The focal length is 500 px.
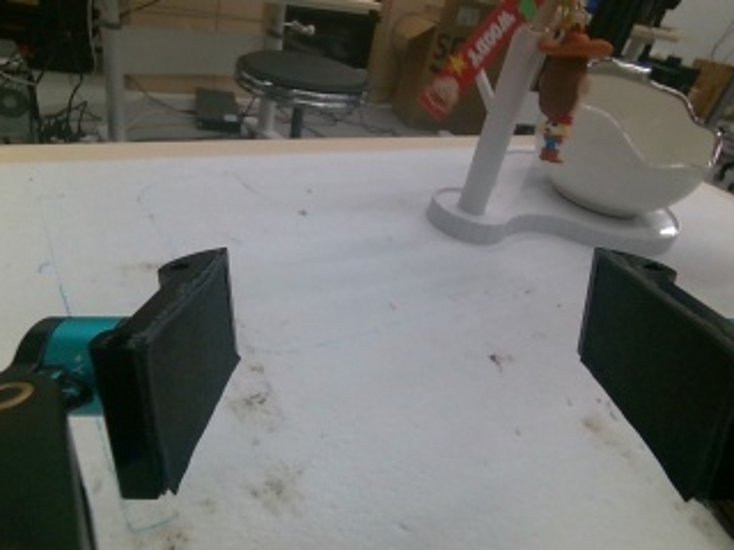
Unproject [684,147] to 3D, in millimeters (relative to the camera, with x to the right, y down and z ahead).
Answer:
(262, -105, 408)

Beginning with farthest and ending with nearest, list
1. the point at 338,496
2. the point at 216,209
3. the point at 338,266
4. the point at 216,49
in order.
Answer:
the point at 216,49
the point at 216,209
the point at 338,266
the point at 338,496

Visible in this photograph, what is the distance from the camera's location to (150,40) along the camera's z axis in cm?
163.4

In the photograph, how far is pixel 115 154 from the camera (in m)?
0.343

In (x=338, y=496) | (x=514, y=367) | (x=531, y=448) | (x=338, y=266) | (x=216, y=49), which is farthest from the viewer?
(x=216, y=49)

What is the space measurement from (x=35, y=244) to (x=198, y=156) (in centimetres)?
14.6

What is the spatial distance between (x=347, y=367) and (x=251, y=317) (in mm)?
52

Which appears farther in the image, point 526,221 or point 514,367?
point 526,221

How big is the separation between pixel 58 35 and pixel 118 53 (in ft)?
2.927

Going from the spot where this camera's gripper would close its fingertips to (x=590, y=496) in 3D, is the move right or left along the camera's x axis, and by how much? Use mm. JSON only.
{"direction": "right", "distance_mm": 77}

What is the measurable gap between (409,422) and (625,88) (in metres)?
0.360

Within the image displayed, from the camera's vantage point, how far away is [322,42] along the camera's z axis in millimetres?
2492

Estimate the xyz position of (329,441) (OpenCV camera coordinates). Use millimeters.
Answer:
(-14, 62, 187)

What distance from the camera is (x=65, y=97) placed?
190.4 centimetres

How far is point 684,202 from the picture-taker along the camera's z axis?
0.528 m

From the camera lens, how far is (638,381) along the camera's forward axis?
8.7cm

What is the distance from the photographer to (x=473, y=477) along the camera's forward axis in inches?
7.36

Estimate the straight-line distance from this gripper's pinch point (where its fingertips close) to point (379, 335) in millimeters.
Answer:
132

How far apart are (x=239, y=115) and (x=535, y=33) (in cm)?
204.4

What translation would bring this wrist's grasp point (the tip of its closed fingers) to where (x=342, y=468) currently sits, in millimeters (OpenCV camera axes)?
(-18, 62, 65)

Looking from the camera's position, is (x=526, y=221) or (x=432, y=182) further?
(x=432, y=182)

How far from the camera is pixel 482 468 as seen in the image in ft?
0.627

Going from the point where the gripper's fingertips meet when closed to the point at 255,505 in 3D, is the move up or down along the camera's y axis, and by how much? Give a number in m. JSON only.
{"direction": "down", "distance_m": 0.067}

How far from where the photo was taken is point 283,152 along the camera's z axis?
40.9 cm

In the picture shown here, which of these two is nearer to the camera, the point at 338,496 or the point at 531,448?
the point at 338,496

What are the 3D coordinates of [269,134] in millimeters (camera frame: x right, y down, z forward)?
(-392, -567, 1999)

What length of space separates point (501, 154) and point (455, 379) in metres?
0.173
